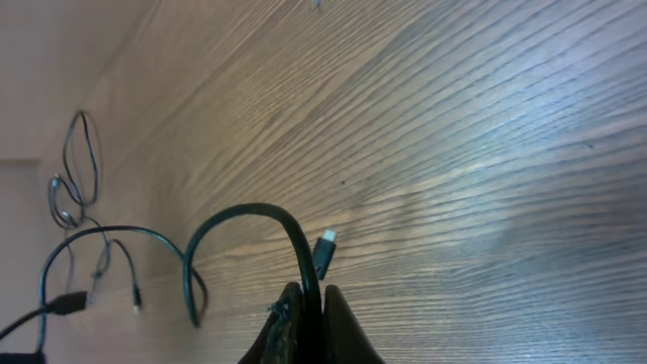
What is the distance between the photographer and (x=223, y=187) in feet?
1.35

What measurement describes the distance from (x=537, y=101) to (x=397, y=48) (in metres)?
0.11

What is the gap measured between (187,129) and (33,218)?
0.71 m

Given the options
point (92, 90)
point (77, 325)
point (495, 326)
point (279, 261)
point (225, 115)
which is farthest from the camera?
point (77, 325)

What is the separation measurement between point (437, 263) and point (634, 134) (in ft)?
0.49

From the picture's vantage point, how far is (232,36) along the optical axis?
37.9cm

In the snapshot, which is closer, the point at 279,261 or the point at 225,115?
the point at 279,261

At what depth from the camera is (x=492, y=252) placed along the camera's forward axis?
23.8 cm

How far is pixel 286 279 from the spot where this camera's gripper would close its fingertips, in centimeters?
27.9

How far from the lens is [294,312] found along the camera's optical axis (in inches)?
2.83

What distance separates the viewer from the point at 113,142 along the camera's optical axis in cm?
57.9

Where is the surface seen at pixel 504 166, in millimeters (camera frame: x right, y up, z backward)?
(129, 10, -229)

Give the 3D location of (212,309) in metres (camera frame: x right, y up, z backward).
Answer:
(-0.148, -0.177, -0.447)

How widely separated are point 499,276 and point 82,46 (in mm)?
642

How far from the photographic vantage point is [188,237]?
467 mm

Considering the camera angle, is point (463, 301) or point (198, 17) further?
point (198, 17)

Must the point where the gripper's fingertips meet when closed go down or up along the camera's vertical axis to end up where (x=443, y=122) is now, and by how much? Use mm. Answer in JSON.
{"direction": "up", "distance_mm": 79}

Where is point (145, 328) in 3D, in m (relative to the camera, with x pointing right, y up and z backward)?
(-0.309, -0.260, -0.571)

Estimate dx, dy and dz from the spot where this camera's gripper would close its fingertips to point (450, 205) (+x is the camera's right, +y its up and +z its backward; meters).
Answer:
(0.100, 0.015, -0.158)

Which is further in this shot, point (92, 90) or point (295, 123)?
point (92, 90)

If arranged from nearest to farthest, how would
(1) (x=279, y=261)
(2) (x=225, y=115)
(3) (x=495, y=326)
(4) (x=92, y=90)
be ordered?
(3) (x=495, y=326)
(1) (x=279, y=261)
(2) (x=225, y=115)
(4) (x=92, y=90)

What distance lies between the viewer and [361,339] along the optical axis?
0.204 ft

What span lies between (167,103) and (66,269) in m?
0.61

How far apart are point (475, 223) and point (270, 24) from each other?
10.92 inches

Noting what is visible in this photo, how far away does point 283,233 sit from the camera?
35.7cm

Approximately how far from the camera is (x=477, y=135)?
0.24 metres

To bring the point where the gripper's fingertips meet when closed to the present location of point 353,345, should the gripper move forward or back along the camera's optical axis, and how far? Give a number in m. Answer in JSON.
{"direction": "back", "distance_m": 0.035}
